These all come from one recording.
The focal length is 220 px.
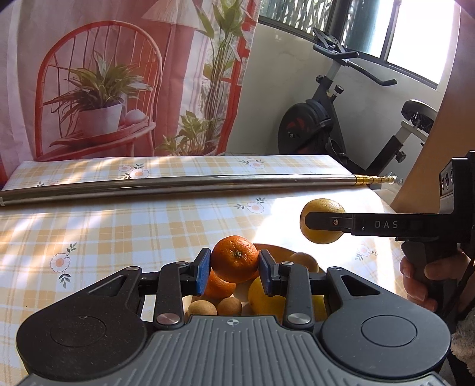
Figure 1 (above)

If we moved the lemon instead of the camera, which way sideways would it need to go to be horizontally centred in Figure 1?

Left.

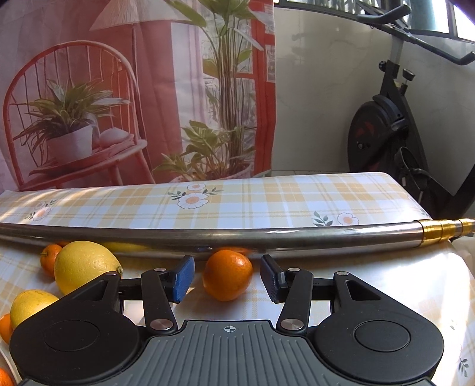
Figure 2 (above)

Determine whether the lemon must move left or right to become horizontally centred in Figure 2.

Right.

